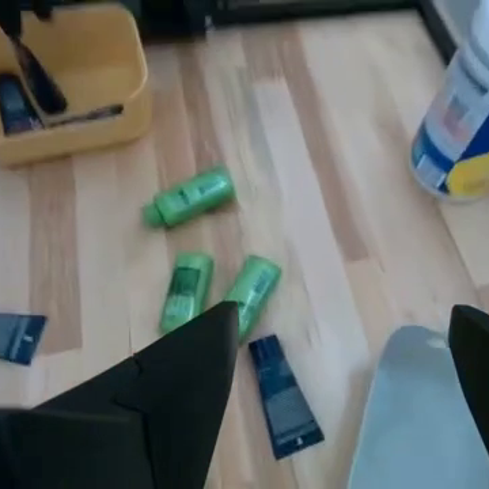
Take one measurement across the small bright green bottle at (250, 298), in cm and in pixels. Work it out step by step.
Physical size ≈ 3.5 cm
Endpoints: (231, 288), (264, 305)
Size in the image = √((264 − 231)² + (305 − 288)²) = 37 px
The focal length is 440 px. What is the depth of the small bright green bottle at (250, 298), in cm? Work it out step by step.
Depth = focal length × physical size ÷ size in the image = 440 × 3.5 ÷ 37 = 41.6 cm
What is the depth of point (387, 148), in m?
0.55
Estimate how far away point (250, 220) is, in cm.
48.4
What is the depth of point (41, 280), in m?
0.43
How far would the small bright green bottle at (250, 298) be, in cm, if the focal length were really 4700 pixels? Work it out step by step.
Depth = focal length × physical size ÷ size in the image = 4700 × 3.5 ÷ 37 = 444.6 cm
